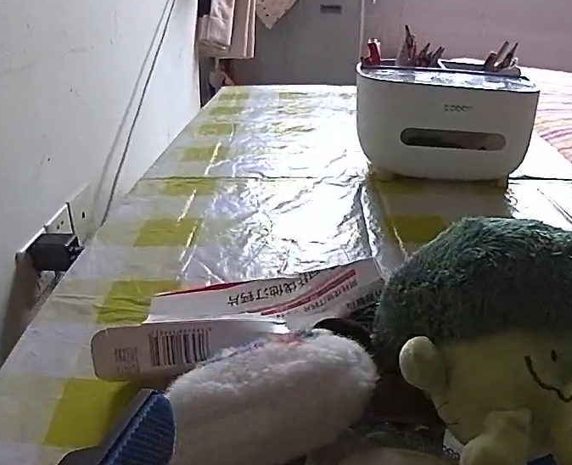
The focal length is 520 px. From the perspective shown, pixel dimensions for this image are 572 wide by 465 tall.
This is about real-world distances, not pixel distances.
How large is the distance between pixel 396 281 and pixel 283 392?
70 mm

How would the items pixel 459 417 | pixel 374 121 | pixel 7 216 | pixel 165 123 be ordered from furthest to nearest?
pixel 165 123, pixel 7 216, pixel 374 121, pixel 459 417

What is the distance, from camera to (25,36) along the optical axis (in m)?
0.651

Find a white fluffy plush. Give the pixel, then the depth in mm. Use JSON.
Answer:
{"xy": [265, 403], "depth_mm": 189}

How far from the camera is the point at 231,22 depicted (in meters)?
1.664

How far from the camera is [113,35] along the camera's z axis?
97.2cm

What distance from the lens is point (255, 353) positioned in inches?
7.90

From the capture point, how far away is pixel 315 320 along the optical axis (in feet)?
0.843

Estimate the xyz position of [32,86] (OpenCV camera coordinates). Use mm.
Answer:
(-384, -216, 695)

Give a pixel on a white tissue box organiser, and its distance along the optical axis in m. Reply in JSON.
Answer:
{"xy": [447, 114], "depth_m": 0.513}

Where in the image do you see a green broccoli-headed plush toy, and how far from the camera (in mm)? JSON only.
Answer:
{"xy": [502, 327], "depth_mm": 176}

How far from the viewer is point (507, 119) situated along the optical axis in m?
0.511

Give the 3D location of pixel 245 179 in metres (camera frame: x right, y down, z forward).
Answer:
(-0.046, -0.060, 0.588)

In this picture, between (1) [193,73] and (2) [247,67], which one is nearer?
(1) [193,73]

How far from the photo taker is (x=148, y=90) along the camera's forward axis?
120.2cm

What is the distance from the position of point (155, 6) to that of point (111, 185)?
1.642 feet

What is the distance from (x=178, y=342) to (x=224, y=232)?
0.224 meters

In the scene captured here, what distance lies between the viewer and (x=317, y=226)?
47.9 centimetres

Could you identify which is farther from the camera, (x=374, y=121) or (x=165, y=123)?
(x=165, y=123)

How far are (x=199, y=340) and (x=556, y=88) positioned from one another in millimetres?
1180
